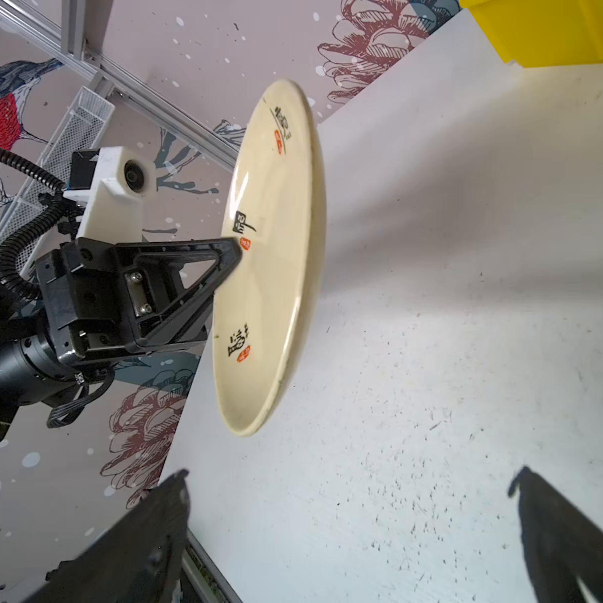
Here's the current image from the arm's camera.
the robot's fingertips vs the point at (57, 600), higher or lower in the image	Higher
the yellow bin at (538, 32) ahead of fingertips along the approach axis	28 cm
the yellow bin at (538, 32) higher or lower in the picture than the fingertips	Higher
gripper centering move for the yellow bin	Right 15 cm; up 15 cm
